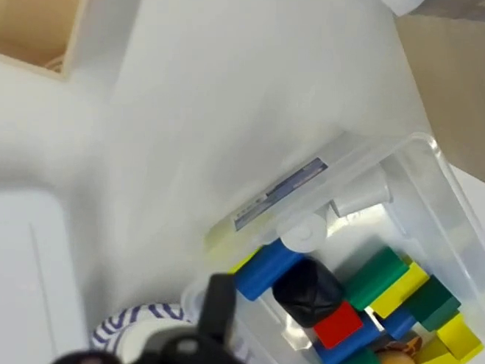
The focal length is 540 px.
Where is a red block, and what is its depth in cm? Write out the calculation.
Location: (339, 325)
Endpoints: (320, 340), (356, 311)
Size in pixels = √((356 - 320)² + (340 - 311)²) = 46 px
Real size ≈ 4.2 cm
Depth = focal length × real size / size in pixels = 540 × 4.2 / 46 = 49.3 cm
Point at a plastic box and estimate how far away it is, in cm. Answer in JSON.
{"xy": [442, 205], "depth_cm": 40.5}
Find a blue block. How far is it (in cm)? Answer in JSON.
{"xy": [266, 268], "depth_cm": 44.7}
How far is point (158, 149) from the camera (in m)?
0.417
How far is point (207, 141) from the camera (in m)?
0.424
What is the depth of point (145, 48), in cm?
38.5
